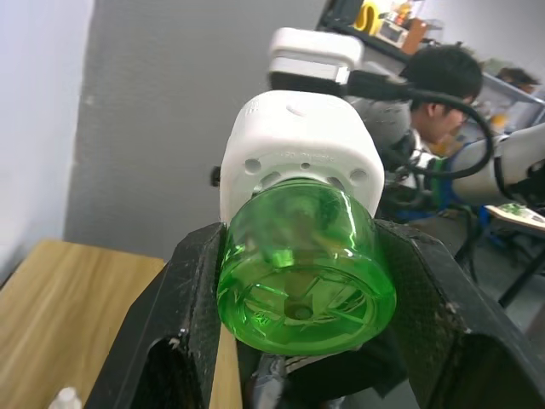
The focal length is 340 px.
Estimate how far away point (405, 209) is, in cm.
32.4
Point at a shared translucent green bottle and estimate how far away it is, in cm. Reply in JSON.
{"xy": [305, 289], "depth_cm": 8.0}
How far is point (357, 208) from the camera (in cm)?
9.1
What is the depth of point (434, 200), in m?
0.330
